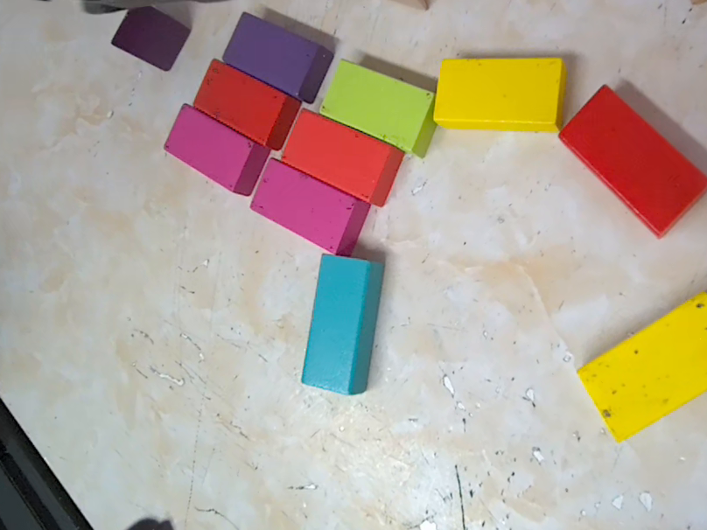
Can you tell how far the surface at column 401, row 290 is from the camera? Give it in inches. 11.8 inches
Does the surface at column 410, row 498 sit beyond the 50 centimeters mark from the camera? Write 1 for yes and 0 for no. 0
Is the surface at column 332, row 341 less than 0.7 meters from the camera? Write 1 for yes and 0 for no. 1
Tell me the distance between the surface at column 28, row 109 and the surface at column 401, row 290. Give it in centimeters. 31.9 centimeters
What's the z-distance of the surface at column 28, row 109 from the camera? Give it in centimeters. 45.9 centimeters
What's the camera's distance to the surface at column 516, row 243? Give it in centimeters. 27.1 centimeters
